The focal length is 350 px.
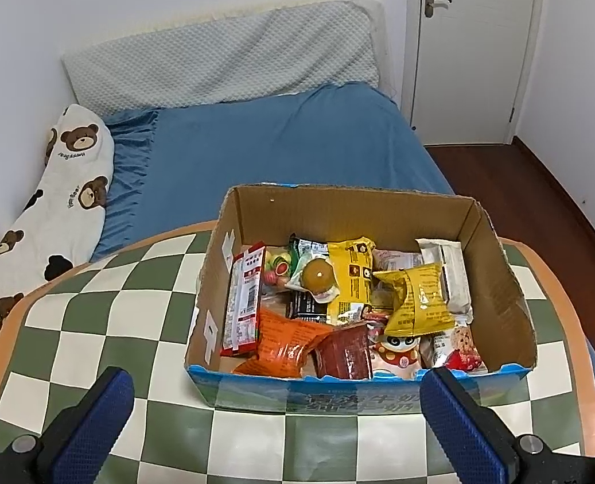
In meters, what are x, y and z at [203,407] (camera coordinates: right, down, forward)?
(-0.101, 0.180, 0.343)

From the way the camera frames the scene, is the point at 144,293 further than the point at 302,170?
No

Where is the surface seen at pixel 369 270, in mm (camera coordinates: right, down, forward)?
(91, 35, 435)

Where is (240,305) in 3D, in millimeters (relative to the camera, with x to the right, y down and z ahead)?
(-66, 74, 400)

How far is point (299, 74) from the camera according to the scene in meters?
1.547

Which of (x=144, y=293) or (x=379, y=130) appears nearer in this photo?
(x=144, y=293)

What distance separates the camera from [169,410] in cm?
33.8

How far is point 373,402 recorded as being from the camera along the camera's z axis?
0.306m

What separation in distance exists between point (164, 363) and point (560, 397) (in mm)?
515

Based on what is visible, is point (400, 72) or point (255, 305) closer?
point (255, 305)

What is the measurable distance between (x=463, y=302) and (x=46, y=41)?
1.858 meters

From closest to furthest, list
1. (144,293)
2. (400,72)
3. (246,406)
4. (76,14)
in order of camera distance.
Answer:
(246,406) → (144,293) → (76,14) → (400,72)

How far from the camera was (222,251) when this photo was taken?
1.340 feet

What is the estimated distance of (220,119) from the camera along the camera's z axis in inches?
56.77

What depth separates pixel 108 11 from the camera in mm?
1192

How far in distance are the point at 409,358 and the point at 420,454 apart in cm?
11.1

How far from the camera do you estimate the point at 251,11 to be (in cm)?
133.6

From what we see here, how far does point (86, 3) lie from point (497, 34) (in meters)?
2.115

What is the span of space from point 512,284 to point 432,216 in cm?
15.1

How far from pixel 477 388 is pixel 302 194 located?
305 mm

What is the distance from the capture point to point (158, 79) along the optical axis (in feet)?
4.802

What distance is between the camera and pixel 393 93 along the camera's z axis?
1767mm

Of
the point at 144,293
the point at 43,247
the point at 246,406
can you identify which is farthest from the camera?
the point at 43,247
